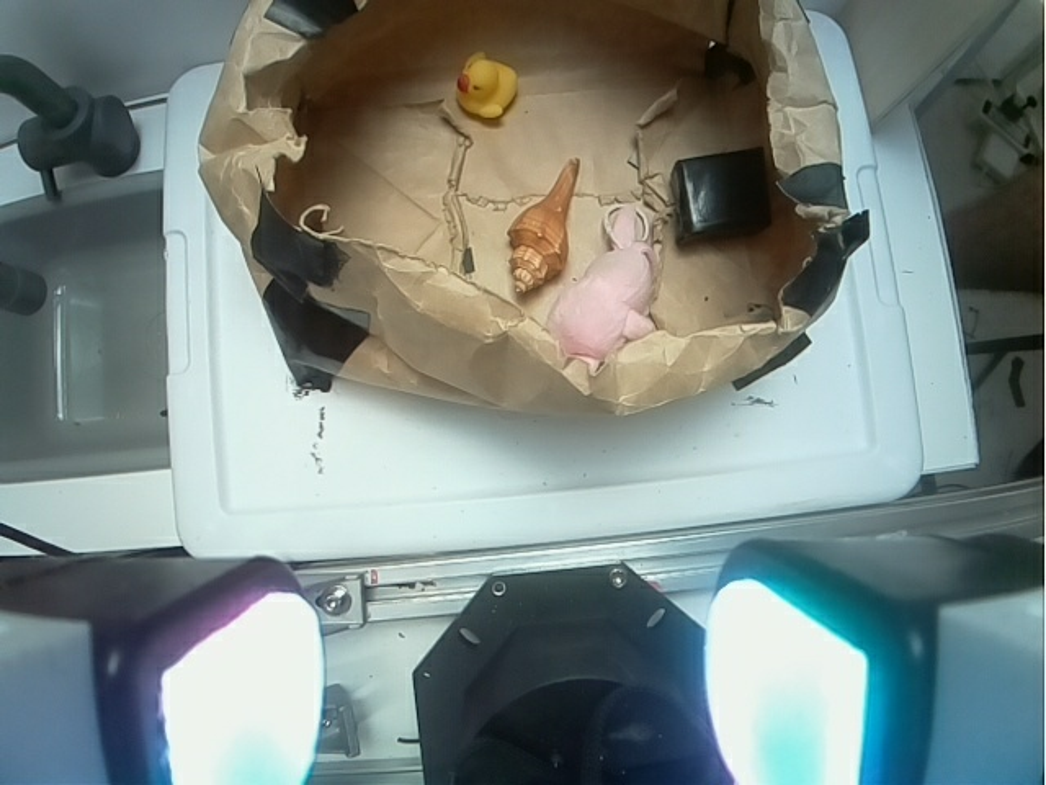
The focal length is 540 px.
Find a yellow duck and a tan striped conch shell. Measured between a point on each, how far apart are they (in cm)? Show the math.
Yellow duck: at (486, 85), depth ≈ 28.3 cm
Tan striped conch shell: at (545, 233), depth ≈ 26.9 cm
Difference in the image plane ≈ 9.0 cm
Depth difference = 28.3 − 26.9 = 1.4 cm
Distance = √(difference in the image plane² + depth difference²) = √(9.0² + 1.4²) = 9.1 cm
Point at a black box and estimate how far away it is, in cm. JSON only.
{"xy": [721, 193], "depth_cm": 27.0}
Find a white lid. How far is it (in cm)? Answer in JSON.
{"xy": [491, 475], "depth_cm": 28.8}
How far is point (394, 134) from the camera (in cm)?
29.7
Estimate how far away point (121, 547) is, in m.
0.313
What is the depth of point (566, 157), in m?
0.297
